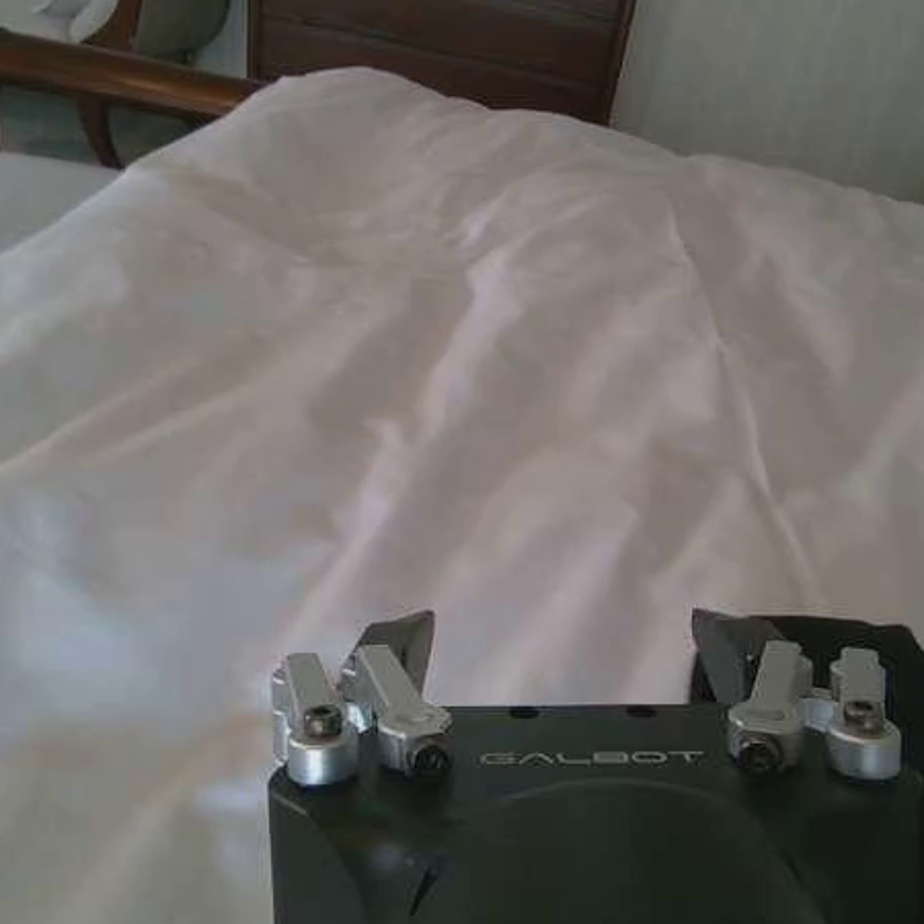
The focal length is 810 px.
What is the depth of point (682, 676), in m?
0.31
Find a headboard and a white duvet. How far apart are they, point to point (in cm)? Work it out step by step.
Headboard: at (504, 27), depth ≈ 242.5 cm
White duvet: at (389, 348), depth ≈ 49.2 cm
Difference across the image ≈ 121.2 cm
Depth difference = 242.5 - 49.2 = 193.3 cm
Distance = sqrt(difference across the image^2 + depth difference^2) = sqrt(121.2^2 + 193.3^2) = 228.2 cm
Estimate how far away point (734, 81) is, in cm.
293.3
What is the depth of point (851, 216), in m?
1.01
